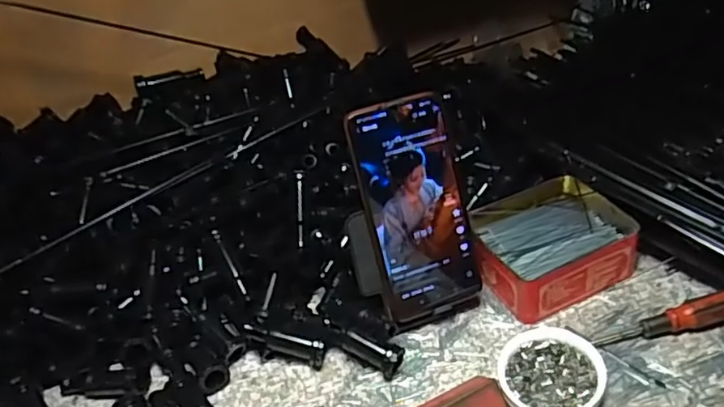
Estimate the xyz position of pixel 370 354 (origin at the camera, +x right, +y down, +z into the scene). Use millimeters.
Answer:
(7, 113, 475)

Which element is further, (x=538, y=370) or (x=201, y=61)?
(x=201, y=61)

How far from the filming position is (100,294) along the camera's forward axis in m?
0.550

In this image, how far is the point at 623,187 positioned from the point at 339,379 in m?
0.277

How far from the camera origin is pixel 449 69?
0.752m

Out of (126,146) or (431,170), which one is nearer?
(431,170)

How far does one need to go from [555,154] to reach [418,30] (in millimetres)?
259

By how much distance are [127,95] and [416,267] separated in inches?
14.24

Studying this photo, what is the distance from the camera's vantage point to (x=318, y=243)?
0.546m

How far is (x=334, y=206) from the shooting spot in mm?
575

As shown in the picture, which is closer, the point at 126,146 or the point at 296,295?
the point at 296,295

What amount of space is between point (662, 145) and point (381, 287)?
268 mm

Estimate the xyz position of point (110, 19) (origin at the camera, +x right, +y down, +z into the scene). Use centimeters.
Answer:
(-23.5, -17.4, 62.1)

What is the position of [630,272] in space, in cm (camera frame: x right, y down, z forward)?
(22.8, 5.8, 52.0)

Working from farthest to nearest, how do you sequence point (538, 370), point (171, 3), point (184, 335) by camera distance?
point (171, 3), point (184, 335), point (538, 370)

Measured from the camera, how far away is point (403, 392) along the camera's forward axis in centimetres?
46.7

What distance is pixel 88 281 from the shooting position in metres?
0.553

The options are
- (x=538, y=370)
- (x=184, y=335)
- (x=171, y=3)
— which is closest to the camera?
(x=538, y=370)

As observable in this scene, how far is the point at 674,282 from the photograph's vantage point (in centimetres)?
51.0

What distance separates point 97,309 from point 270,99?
25.6 cm

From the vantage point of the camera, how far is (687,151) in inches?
19.69

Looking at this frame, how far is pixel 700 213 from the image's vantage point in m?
0.469

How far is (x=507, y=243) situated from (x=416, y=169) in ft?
0.391
